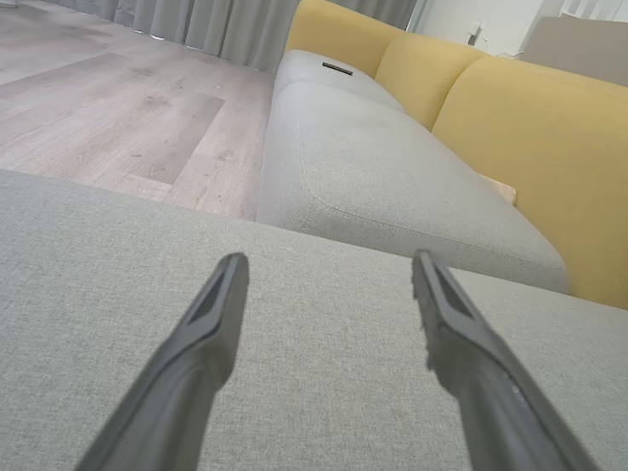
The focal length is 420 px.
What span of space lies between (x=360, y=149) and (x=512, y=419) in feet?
2.768

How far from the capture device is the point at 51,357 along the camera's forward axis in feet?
0.747

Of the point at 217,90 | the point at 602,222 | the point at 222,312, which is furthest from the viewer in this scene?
the point at 217,90

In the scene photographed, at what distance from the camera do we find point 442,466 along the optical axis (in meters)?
0.238

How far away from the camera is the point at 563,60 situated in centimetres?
147.2

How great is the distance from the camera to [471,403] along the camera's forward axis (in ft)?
0.235

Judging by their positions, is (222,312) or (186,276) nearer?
(222,312)

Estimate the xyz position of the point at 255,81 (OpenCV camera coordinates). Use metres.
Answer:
(-0.431, -1.137, 3.048)

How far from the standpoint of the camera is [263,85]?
302.8 centimetres

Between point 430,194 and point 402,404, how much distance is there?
55.0 centimetres

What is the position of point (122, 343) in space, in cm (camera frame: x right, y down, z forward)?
(-11.3, 6.4, 24.9)

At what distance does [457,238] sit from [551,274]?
213 millimetres

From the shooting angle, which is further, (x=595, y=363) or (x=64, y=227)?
(x=595, y=363)

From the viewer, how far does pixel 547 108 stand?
1.027 m

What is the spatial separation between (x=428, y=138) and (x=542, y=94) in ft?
1.096

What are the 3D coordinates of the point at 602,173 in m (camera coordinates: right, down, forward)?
(0.583, -0.124, 0.807)

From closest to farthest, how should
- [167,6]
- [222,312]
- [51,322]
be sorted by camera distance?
1. [222,312]
2. [51,322]
3. [167,6]

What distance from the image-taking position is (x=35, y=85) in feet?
5.283

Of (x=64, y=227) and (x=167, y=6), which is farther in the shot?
(x=167, y=6)

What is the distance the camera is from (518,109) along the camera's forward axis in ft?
3.756

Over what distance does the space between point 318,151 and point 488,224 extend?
0.350m

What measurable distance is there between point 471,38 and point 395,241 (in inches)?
80.52

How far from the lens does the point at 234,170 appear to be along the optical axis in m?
1.504
